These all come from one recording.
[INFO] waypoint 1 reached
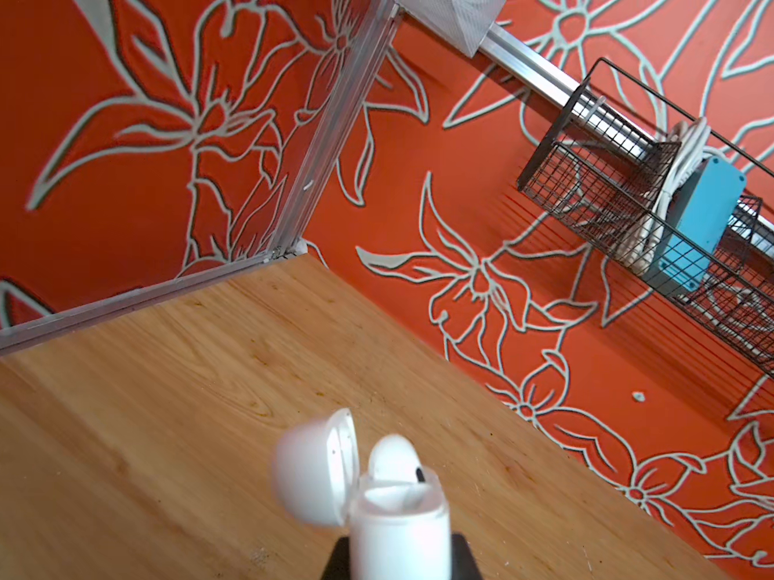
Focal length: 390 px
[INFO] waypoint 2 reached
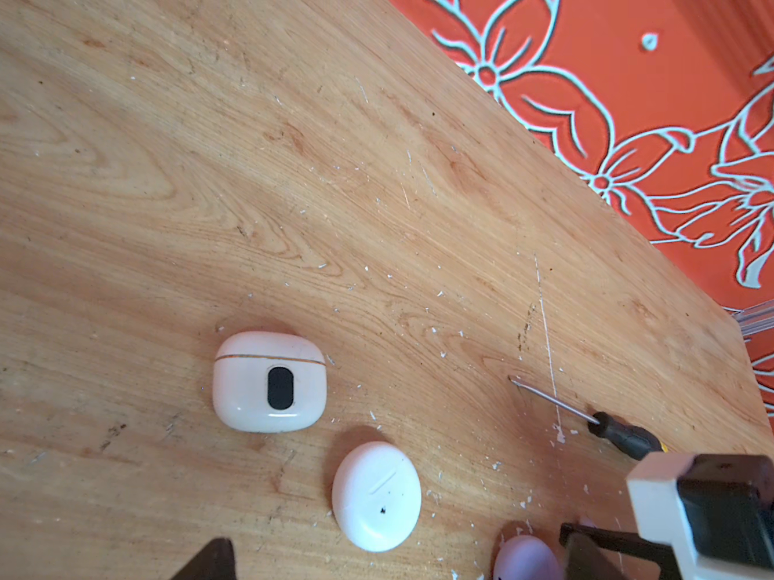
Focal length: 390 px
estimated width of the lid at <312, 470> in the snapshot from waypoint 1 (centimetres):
1.9
